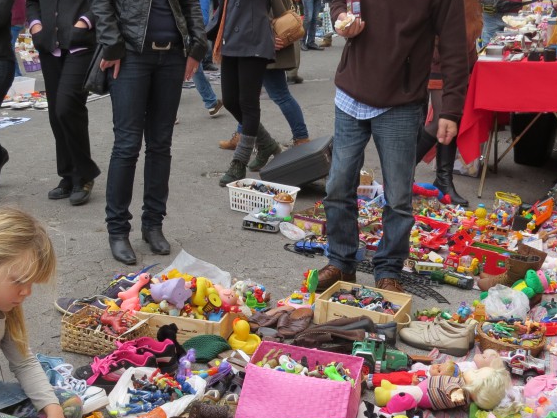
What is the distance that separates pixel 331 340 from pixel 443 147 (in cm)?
305

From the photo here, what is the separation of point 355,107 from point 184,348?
160cm

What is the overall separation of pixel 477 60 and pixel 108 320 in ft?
12.9

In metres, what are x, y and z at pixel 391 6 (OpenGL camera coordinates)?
(0.57, 1.02, -4.46)

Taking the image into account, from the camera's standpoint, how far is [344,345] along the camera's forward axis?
4.06 meters

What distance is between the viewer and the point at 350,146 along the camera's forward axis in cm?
472

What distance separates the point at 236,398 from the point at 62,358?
877mm

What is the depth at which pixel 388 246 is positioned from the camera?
484 centimetres

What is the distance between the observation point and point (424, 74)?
15.0 ft

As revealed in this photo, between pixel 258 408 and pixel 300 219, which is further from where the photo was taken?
pixel 300 219

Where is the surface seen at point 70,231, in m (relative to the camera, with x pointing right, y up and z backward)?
(-1.39, -0.15, -5.74)

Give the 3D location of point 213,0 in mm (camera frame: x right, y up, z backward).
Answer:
(-752, 2395, -10071)

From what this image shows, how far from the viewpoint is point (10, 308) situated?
278 cm

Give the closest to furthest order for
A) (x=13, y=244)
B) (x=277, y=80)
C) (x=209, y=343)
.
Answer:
(x=13, y=244), (x=209, y=343), (x=277, y=80)

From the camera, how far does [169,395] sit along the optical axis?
3.53 meters

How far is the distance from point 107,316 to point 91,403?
0.85 m

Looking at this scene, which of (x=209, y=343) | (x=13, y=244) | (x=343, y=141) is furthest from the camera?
(x=343, y=141)

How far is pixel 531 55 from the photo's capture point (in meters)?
6.94

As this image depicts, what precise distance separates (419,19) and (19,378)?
2687 mm

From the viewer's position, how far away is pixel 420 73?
4549mm

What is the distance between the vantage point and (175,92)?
520 cm

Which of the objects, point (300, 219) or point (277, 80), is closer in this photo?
point (300, 219)
